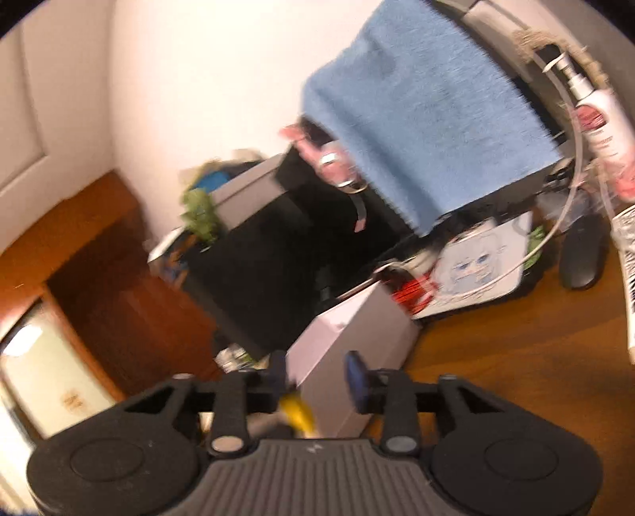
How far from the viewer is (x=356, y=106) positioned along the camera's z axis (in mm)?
452

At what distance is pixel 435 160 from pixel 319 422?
0.454 metres

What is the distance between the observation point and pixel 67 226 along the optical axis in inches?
60.91

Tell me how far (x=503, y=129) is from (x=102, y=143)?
7.495ft

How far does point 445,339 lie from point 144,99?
1.589m

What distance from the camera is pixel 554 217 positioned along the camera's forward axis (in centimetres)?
30.8

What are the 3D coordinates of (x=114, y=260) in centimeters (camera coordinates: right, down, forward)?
(-166.6, -23.0, 200.7)

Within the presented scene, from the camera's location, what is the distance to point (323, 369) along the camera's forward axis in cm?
38.0

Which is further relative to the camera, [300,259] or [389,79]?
[300,259]

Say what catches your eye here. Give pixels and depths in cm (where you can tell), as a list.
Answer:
- pump bottle [599,119]
- black mouse [582,254]
- small yellow scrap [296,413]
- white box [349,345]
- wooden table [496,377]: 25.5 cm

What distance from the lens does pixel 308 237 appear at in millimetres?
777

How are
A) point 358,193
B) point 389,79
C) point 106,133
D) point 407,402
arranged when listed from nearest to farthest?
1. point 407,402
2. point 389,79
3. point 358,193
4. point 106,133

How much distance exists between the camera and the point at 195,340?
2207mm

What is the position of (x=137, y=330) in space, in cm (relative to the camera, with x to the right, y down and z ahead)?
(-143.7, 33.9, 204.1)

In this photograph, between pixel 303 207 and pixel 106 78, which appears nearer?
pixel 303 207

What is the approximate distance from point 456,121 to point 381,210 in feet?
0.852

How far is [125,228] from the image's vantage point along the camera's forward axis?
6.130 feet

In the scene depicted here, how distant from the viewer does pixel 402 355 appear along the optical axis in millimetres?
443
